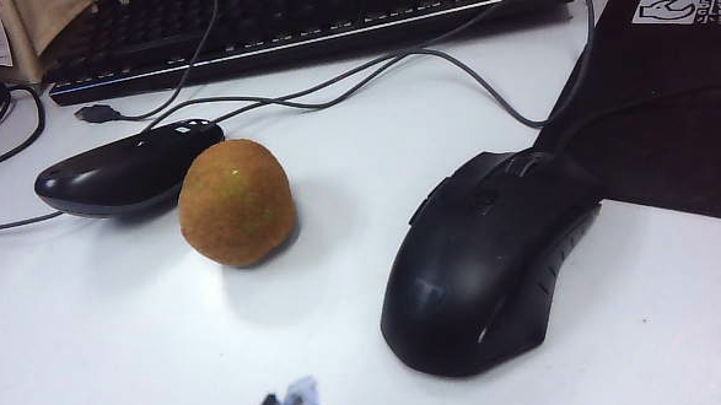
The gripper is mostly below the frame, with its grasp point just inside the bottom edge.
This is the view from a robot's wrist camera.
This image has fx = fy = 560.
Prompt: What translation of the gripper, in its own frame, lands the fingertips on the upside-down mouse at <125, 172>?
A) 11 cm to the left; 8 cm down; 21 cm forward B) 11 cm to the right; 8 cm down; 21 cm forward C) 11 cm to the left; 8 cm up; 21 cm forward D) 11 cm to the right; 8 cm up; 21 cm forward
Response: A

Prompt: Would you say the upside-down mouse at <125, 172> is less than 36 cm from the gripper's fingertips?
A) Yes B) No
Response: A

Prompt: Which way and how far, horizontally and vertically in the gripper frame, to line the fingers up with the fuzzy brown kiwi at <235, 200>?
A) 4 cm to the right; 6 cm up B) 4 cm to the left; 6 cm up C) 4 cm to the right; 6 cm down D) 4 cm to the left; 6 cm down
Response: D

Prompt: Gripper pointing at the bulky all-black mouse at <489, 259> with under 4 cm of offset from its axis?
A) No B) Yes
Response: A

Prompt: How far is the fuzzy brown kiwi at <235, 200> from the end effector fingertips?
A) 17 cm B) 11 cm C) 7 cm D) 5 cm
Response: A

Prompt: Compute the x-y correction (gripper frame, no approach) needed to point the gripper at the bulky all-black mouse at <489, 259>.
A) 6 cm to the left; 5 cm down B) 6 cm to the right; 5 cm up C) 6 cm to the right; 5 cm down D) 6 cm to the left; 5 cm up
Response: C

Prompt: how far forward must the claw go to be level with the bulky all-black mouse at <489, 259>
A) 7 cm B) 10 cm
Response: B

